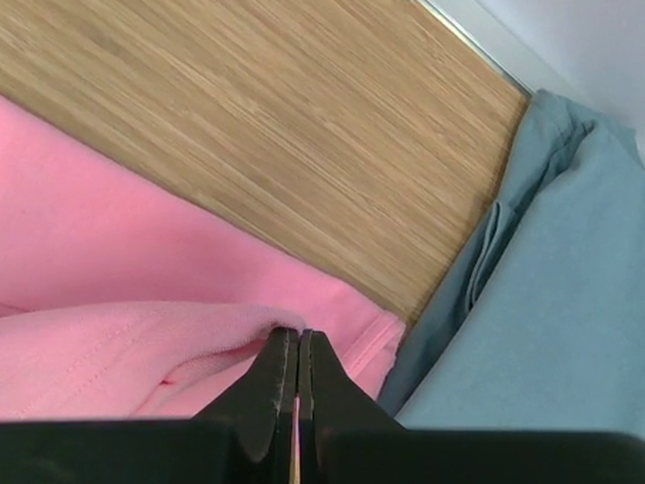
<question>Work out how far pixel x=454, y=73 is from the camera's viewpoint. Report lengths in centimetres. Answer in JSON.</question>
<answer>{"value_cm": 31.4}</answer>
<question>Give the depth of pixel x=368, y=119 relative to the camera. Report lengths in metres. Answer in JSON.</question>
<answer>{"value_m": 0.295}</answer>
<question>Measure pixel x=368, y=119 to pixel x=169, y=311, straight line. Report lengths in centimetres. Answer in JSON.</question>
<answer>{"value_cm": 15.8}</answer>
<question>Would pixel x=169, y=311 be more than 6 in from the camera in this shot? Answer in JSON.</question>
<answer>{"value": true}</answer>
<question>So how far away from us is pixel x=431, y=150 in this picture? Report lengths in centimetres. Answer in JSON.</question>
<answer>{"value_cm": 30.7}</answer>
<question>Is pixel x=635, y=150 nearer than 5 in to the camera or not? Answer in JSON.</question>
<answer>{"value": false}</answer>
